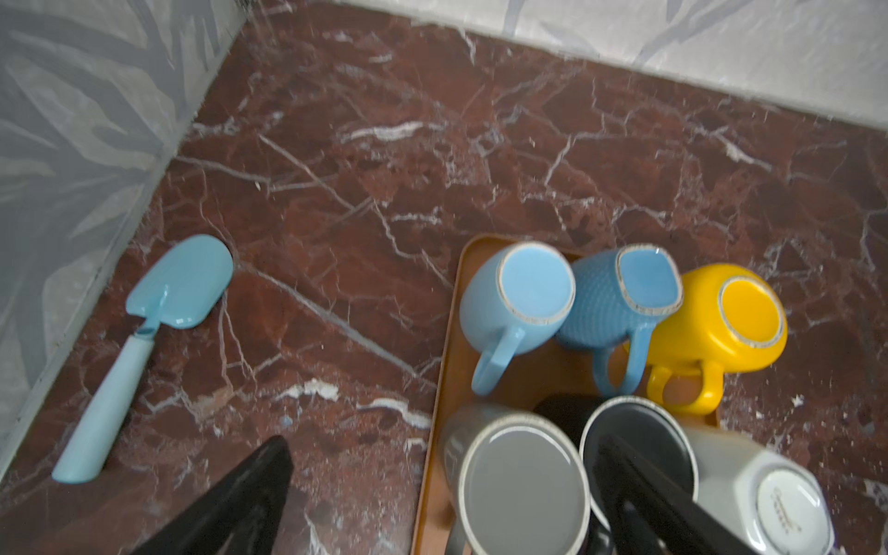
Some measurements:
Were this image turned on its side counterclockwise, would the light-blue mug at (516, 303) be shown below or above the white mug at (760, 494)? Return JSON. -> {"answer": "below"}
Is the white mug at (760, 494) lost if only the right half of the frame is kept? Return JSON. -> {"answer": "no"}
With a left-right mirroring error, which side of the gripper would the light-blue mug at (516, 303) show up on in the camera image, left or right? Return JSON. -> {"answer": "left"}
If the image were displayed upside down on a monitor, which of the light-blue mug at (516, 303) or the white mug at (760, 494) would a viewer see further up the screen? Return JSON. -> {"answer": "the white mug"}
